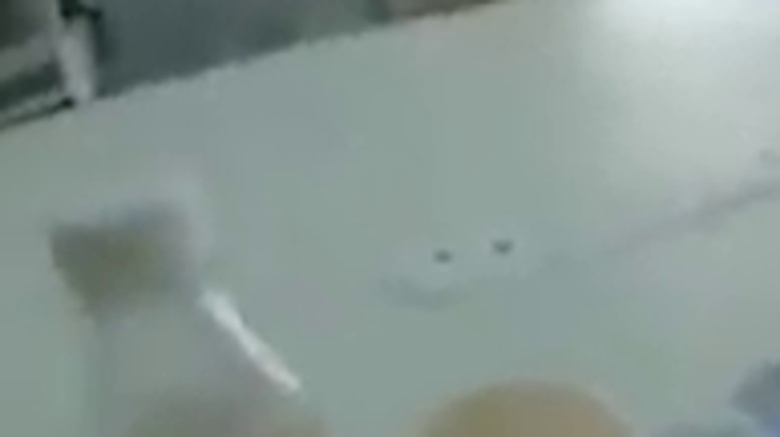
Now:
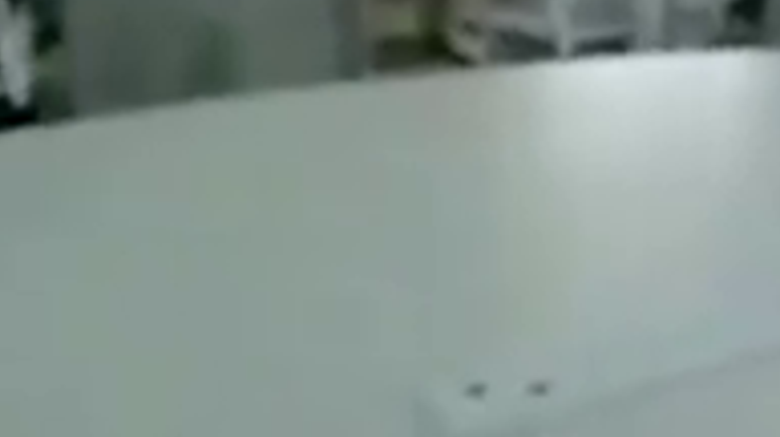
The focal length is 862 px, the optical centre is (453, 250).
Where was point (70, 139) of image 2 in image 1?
[102, 115]
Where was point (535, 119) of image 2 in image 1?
[540, 37]
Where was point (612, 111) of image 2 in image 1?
[613, 21]
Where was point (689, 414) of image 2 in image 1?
[647, 260]
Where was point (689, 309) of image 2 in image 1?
[661, 176]
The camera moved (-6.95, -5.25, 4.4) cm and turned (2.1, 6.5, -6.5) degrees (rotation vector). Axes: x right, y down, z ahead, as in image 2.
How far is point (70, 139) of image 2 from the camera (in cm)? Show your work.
In image 1: (102, 115)
Lens distortion: too large to triangulate
Depth by eye ~ 79.2 cm
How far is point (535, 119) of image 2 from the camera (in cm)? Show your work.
In image 1: (540, 37)
Lens distortion: small
Corrected for the turn = (540, 37) rotated by (-2.1, -6.5, 6.5) degrees = (463, 77)
Parallax in x = 463 - 535 = -72 px
Pixels from centre = 463 - 453 = 10 px
Depth = (focal length * move right - pixels from centre * move ahead) / parallax = (862 * (-6.95) - 10 * 4.4) / (-72) = (-5990.9 - 44) / (-72) = -6034.9 / (-72) = 83.8 cm
